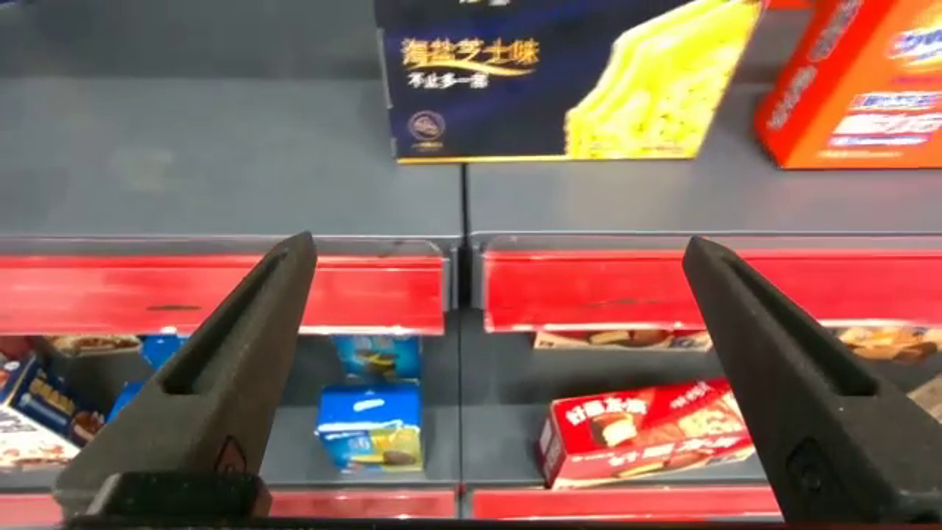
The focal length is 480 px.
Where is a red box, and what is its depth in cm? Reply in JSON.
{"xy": [848, 115], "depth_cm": 22.9}
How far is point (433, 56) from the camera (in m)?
0.213
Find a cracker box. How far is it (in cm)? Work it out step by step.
Pixel: (532, 80)
Edge pixels: (386, 81), (727, 81)
Size in the image = 727 − 386 = 341 px
Actual size ≈ 15.9 cm
Depth = focal length × actual size ÷ size in the image = 480 × 15.9 ÷ 341 = 22.4 cm
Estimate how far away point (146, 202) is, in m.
0.235
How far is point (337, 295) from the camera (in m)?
0.222
